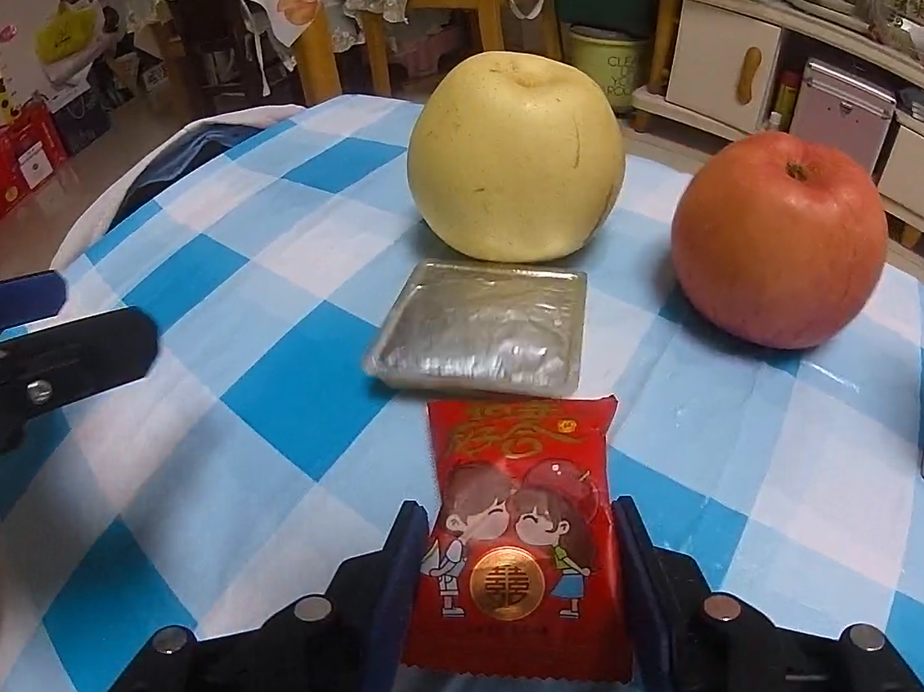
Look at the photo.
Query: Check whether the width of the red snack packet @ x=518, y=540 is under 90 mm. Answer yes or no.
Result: Yes.
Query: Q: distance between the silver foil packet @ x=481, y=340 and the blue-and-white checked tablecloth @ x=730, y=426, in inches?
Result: 3.2 in.
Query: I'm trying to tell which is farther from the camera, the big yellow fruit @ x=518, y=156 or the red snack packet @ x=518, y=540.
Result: The big yellow fruit.
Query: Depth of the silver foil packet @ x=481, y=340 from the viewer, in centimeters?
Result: 14.4 cm.
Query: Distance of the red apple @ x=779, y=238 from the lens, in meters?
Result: 0.125 m.
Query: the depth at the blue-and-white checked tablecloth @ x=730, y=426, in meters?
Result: 0.144 m.
